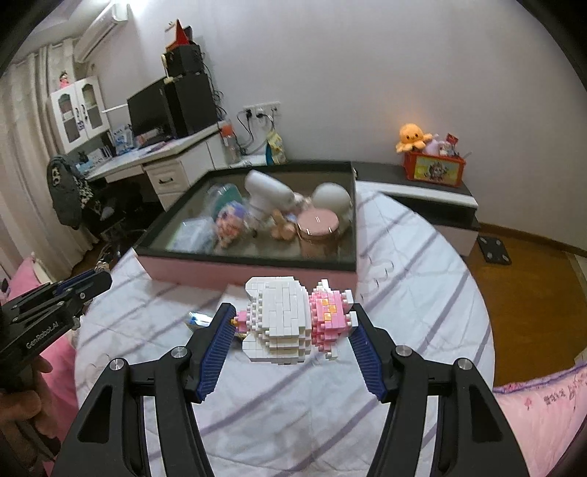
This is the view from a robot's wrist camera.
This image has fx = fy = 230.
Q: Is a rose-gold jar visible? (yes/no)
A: yes
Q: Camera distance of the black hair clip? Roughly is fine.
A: I don't see a black hair clip.
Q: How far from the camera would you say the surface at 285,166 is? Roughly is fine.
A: 15 inches
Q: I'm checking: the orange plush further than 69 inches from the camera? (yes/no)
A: no
